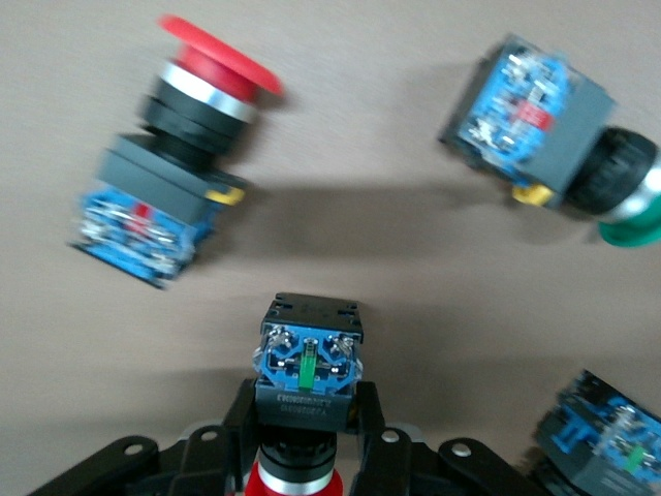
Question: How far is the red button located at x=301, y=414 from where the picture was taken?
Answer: approx. 13.1cm

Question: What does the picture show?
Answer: Several push-button switches with blue contact blocks lie on a plain beige surface, with a black gripper at the bottom of the view.

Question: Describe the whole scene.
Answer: A black gripper at the bottom has a push-button switch with a red part between its fingers. Other switches lie around it on a plain beige surface, including one with a red mushroom-shaped head at the upper left and one with a green head at the upper right. Part of another switch is visible at the lower right, and the upper switches look somewhat blurry.

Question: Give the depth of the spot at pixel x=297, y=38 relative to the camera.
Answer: approx. 14.0cm

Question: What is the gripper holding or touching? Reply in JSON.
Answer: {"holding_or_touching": "push-button switch with a red part and a blue contact block"}

